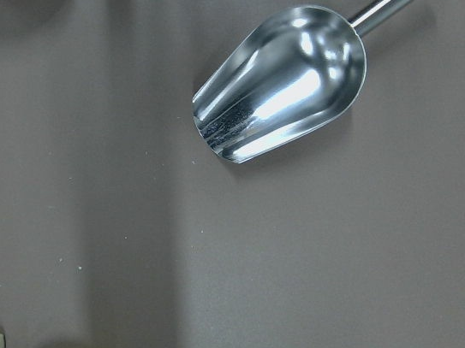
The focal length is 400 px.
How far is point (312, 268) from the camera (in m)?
0.347
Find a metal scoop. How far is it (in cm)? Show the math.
Pixel: (295, 75)
Endpoints: (315, 6), (358, 93)
Size in the image = sqrt((358 - 315)^2 + (93 - 6)^2) = 97 px
Real size: about 7.5 cm
Depth = focal length * real size / size in the image = 400 * 7.5 / 97 = 30.9 cm
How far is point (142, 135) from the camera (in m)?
0.360
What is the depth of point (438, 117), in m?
0.341
